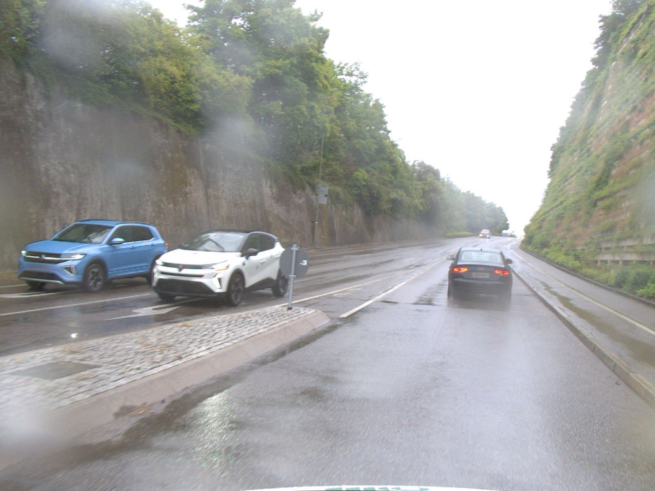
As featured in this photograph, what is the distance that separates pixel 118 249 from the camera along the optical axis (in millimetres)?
15818

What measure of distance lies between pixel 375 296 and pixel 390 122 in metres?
41.2

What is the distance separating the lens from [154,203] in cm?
2415

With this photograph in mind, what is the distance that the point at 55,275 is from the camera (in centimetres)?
1485

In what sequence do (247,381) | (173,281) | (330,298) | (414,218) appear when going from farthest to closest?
(414,218)
(330,298)
(173,281)
(247,381)

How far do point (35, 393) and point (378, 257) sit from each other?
30.6m

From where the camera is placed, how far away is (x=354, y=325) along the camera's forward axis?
1158cm

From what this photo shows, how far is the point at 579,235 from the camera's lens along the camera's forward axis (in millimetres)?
39815

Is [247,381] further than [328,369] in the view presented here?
No

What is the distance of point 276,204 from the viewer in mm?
35327

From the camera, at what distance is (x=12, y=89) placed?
59.8 ft

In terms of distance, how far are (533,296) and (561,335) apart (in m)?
7.84

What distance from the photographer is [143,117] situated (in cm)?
2409

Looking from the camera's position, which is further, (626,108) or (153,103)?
(626,108)

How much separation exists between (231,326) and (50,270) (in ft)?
22.0

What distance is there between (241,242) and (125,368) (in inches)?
412

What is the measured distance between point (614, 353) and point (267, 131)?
31120 mm

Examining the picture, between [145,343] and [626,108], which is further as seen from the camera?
[626,108]

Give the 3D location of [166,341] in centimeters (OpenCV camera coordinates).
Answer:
(-196, 112, 810)

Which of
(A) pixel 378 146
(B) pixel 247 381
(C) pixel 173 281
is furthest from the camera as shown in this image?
(A) pixel 378 146

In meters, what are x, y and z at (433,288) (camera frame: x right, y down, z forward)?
(3.13, 1.21, 19.41)

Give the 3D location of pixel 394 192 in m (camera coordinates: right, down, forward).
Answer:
(6.38, -4.87, 63.19)

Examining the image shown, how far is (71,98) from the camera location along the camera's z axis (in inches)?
805
